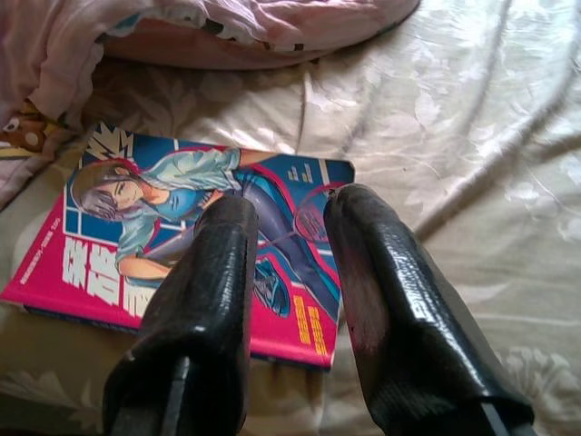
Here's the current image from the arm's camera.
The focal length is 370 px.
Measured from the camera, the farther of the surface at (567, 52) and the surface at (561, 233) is the surface at (567, 52).
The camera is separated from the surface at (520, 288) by 9.2 inches.
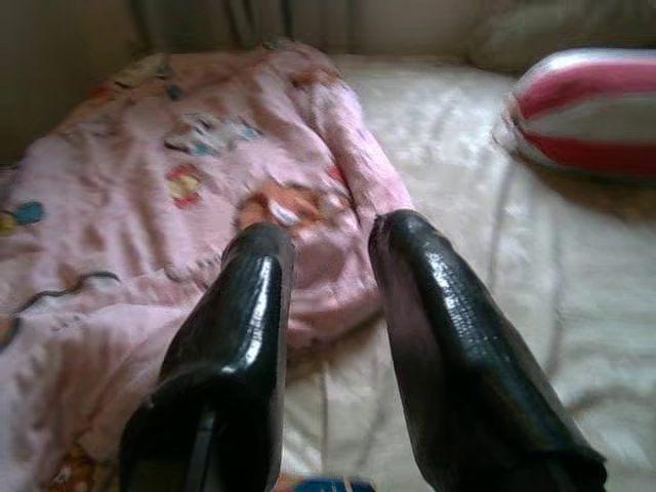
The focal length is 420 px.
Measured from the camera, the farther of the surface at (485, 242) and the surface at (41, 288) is the surface at (485, 242).
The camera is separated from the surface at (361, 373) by 16.4 inches.
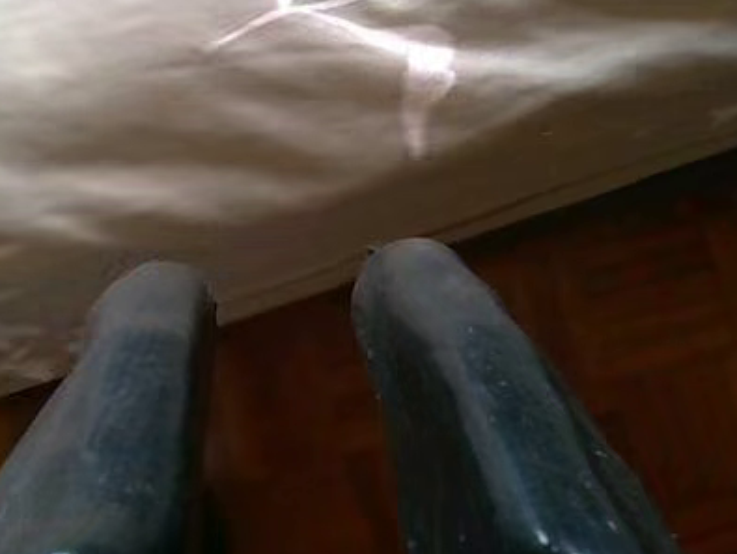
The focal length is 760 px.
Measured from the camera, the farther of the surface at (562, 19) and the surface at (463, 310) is the surface at (562, 19).
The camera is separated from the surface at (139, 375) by 2.5 inches.
